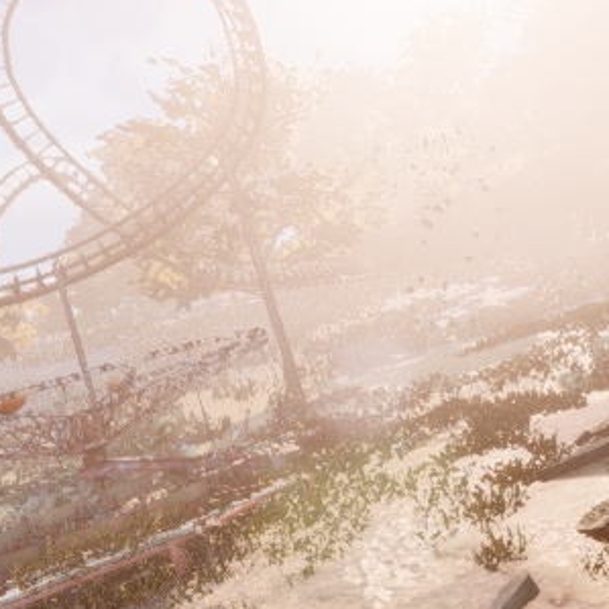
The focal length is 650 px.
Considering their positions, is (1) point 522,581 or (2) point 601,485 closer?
(1) point 522,581

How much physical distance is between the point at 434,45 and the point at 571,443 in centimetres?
5948

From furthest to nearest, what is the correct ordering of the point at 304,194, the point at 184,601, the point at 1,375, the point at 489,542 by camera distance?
the point at 1,375, the point at 304,194, the point at 184,601, the point at 489,542

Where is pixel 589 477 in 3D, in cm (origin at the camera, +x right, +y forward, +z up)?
(473, 1036, -284)

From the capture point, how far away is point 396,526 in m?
10.4

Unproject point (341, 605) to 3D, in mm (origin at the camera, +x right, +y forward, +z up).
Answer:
(526, 8456, -3803)

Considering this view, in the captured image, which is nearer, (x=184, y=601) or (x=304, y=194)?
(x=184, y=601)

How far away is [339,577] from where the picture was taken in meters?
9.17

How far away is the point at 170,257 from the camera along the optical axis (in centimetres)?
3797

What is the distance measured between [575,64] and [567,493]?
200ft

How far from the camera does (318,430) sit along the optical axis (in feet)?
65.4

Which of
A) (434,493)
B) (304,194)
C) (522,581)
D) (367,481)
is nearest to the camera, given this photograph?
(522,581)

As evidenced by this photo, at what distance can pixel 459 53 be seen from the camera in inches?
2525

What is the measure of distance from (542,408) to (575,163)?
58.6 meters

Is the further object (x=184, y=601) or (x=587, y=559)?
(x=184, y=601)

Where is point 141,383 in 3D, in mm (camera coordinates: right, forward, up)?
(-12645, 54748, -6257)

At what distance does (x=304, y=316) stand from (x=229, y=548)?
54813 millimetres

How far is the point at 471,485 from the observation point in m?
11.7

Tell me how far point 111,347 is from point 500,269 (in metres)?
43.5

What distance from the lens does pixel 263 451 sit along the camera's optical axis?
19862 mm

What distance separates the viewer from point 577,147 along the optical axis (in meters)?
66.5

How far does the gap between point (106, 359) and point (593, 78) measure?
55.6 m

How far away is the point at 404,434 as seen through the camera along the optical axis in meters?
17.3
